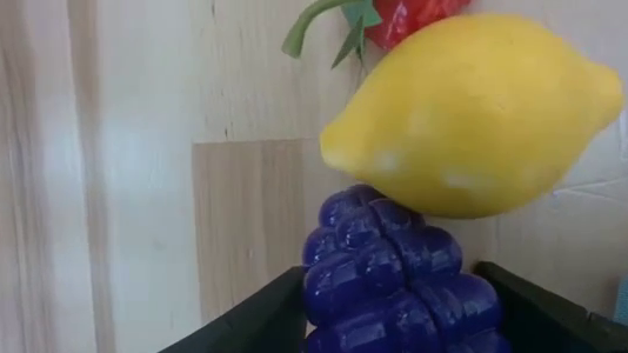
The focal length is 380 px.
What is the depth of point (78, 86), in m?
0.120
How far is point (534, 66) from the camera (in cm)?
6.5
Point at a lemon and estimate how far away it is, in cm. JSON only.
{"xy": [473, 112], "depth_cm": 6.6}
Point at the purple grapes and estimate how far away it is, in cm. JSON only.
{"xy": [398, 312], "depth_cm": 6.9}
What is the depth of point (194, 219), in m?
0.117
